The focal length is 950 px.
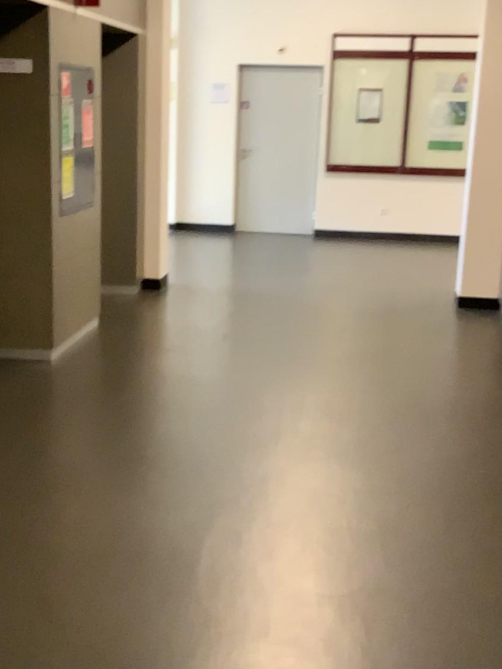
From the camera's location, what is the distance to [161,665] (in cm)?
273

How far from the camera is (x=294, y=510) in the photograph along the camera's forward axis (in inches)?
150

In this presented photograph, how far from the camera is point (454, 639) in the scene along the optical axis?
297 cm

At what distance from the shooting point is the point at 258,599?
313 centimetres

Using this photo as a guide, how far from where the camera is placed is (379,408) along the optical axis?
495 centimetres

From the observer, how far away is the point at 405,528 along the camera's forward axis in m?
3.68

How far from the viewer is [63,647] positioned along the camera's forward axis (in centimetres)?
280

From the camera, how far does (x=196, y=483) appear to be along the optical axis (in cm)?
402

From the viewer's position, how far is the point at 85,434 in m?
4.51
